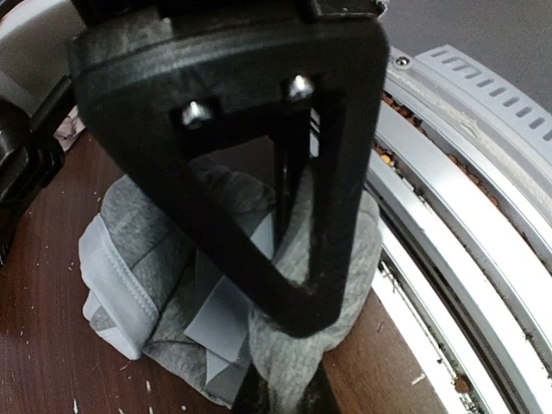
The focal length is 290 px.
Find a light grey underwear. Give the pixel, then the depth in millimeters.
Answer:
[129, 250], 103 millimeters

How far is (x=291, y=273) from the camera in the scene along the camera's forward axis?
76 mm

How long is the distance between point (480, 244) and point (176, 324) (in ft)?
0.445

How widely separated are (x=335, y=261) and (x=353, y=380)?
0.059 meters

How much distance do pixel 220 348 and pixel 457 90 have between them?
19.3 cm

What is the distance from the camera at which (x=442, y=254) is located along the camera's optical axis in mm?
111

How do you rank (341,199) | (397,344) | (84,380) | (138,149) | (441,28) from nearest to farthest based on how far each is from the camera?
(138,149) < (341,199) < (397,344) < (84,380) < (441,28)

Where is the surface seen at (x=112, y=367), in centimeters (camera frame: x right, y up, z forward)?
(-9.3, -8.3, 12.4)

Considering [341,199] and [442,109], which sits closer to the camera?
[341,199]

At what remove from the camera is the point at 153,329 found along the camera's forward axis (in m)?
0.106

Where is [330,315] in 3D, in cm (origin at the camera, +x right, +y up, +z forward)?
(1.3, -2.8, 7.8)

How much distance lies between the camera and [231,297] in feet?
0.333

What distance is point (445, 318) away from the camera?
0.363ft

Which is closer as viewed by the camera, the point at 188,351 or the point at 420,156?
the point at 188,351

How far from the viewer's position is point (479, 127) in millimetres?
133

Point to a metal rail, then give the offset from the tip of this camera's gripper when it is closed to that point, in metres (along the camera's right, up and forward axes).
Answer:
(466, 216), offset (0.083, 0.052, 0.023)

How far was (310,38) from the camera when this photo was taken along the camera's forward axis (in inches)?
1.90

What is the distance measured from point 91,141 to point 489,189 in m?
0.339

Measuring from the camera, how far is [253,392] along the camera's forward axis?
6.6 cm
